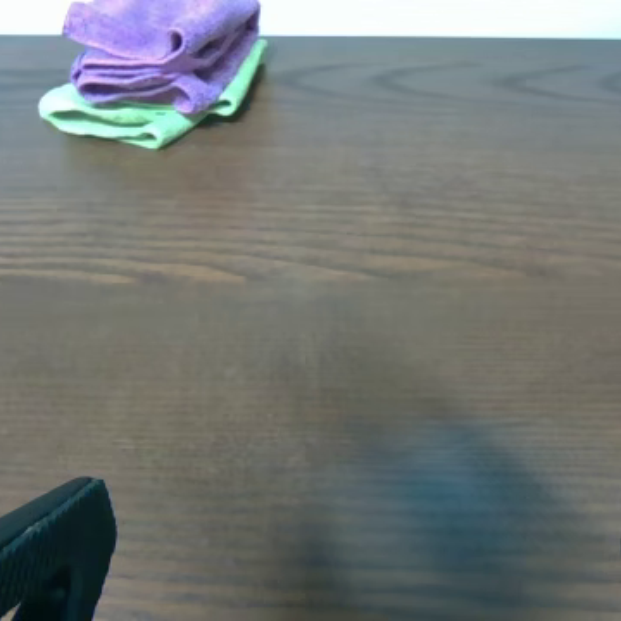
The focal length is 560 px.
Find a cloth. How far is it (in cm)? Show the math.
Position in the image: (171, 45)
Opposite edges: (80, 56), (245, 56)
Apparent span = 245 - 80 = 165 px
Physical span ≈ 12.0 cm
Depth = focal length * physical span / apparent span = 560 * 12.0 / 165 = 40.7 cm
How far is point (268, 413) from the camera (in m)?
0.258
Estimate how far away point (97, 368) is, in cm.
27.2
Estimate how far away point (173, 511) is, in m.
0.224
